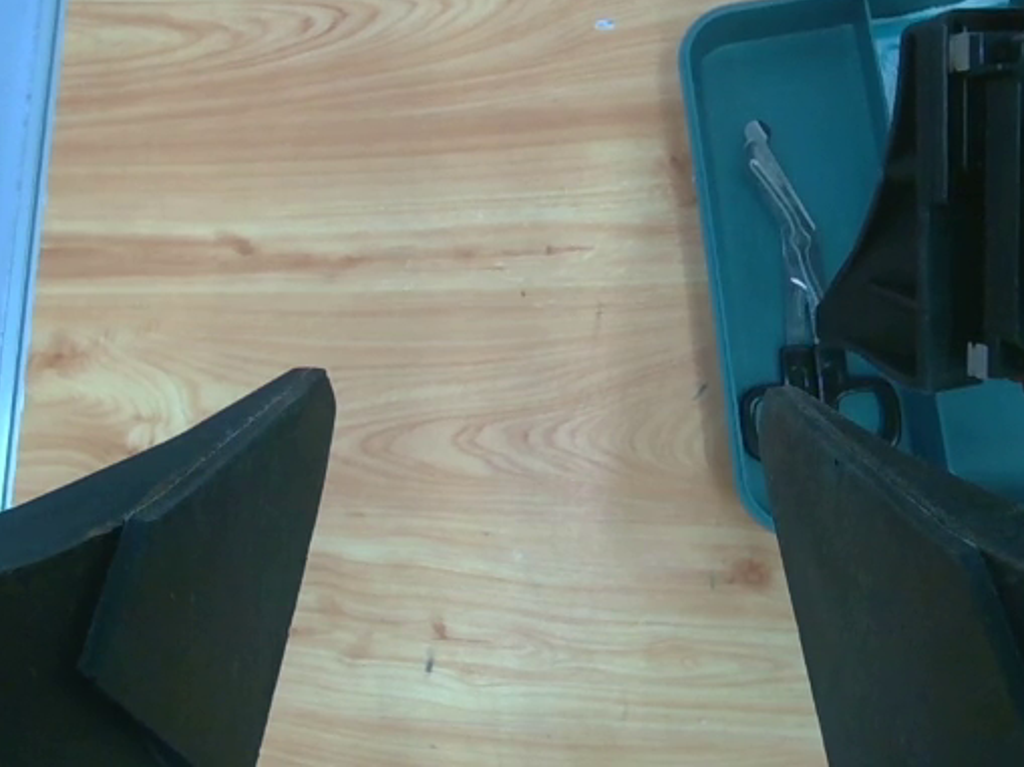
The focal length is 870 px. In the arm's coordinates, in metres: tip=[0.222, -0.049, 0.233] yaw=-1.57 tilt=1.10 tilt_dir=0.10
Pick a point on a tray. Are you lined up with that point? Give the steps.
Tray: at (789, 61)
Spot straight below the gripper: (641, 454)
Gap right in the image ~ 0.066 m
Gap up in the image ~ 0.170 m
Image right, in the arm's axes = (cos(yaw), sin(yaw)) = (cos(-1.57), sin(-1.57)) = (0.001, -1.000)
Image up, in the arm's axes = (-sin(yaw), cos(yaw)) = (1.000, 0.001)
Move = gap right * image right + gap up * image up = 0.066 * (0.001, -1.000) + 0.170 * (1.000, 0.001) = (0.170, -0.066) m
Target = tip + move = (0.222, -0.049) + (0.170, -0.066) = (0.392, -0.115) m
Length of the move = sqrt(0.170**2 + (-0.066)**2) = 0.182 m
Lined up (within 0.02 m)? 0.182 >= 0.02, so no
